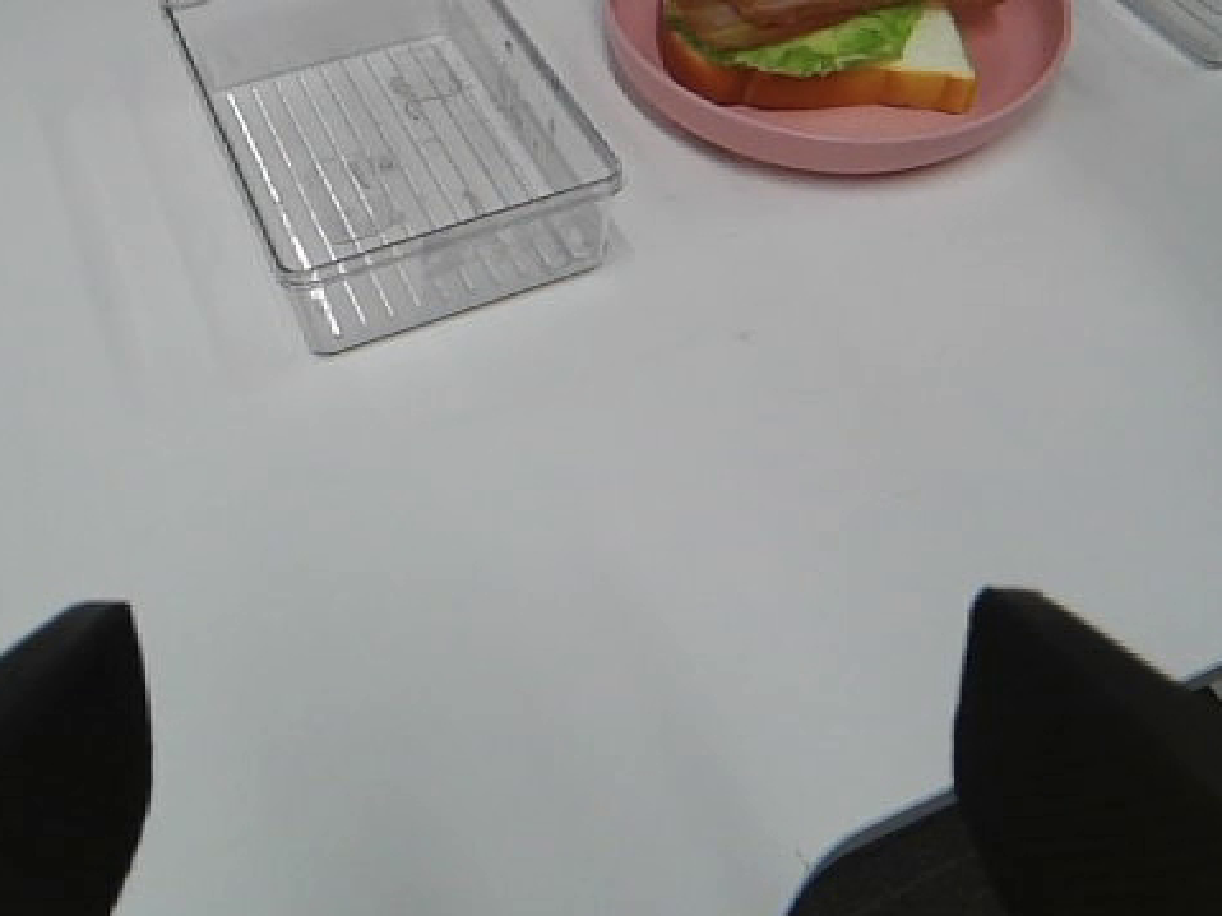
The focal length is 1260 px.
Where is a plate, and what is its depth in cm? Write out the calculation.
Pixel: (1016, 39)
Edge pixels: (605, 21), (1070, 21)
Size in the image = 1070 − 605 = 465 px
Real size ≈ 20.4 cm
Distance = focal length × real size / size in the image = 1260 × 20.4 / 465 = 55.3 cm
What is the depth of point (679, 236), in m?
0.514
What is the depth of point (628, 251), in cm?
50.8
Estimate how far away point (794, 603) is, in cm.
40.2
